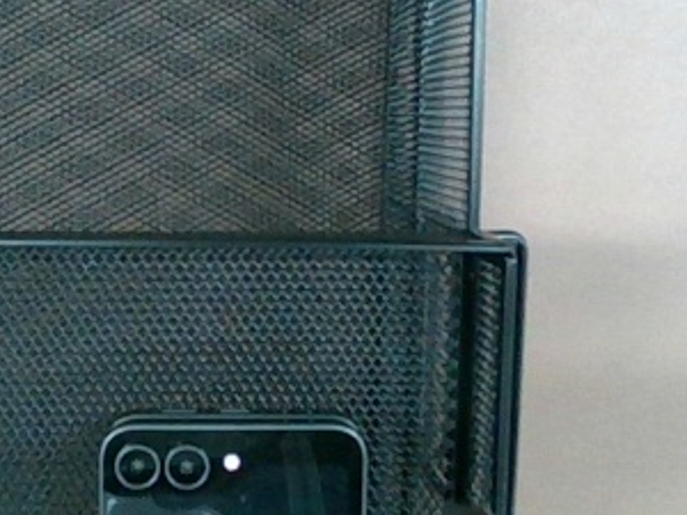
What's the camera depth reading for the spot at (182, 3)? Roughly is fine. Answer: About 35 cm.
Estimate how far from the lens the spot at (191, 488) is. Roughly is fine. Answer: About 24 cm.
Find the distance between the spot at (353, 14) and the camera. Roughly is fine. Answer: About 36 cm.
the spot at (1, 78) or the spot at (630, 358) nearer to camera Answer: The spot at (1, 78).
Given 60 cm, is the spot at (166, 152) nearer the camera than that? Write 1 for yes and 0 for no. Answer: 1
How far are the spot at (191, 488) and the spot at (1, 78) from each other? Roughly is fine. Answer: About 19 cm.
